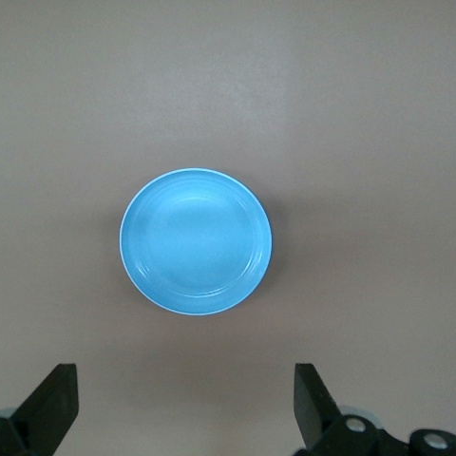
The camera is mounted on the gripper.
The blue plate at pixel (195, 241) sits 13 inches from the gripper's fingertips.
